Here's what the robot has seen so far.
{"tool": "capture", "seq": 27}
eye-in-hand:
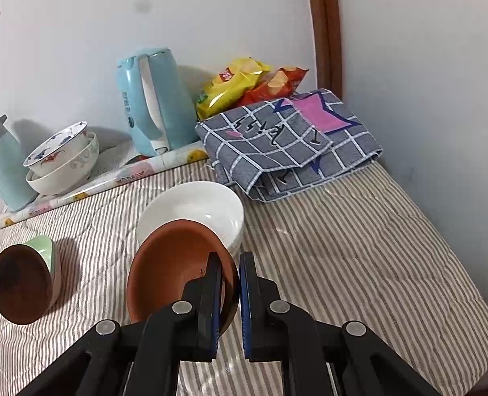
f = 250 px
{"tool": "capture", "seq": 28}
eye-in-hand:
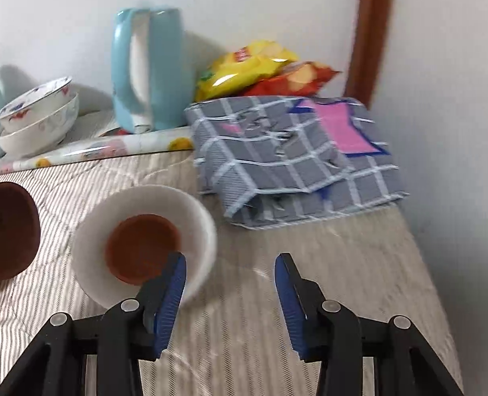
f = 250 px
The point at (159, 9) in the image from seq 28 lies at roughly 25.5 cm from the camera.
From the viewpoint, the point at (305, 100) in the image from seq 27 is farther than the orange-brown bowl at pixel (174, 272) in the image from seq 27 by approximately 28.0 cm.
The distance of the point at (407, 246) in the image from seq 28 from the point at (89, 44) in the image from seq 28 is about 63.9 cm.
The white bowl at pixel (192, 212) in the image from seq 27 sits 30.9 cm from the camera.
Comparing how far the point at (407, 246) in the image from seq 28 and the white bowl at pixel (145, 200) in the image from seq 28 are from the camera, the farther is the point at (407, 246) in the image from seq 28.
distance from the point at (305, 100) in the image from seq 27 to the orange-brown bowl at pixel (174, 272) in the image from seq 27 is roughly 38.6 cm
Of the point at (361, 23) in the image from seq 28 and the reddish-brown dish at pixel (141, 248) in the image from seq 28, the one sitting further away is the point at (361, 23) in the image from seq 28.
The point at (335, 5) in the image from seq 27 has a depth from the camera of 42.1 cm.
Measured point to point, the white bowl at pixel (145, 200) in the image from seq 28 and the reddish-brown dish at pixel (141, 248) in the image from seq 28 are 4.6 cm apart.
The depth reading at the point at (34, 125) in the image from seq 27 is 44.4 cm.
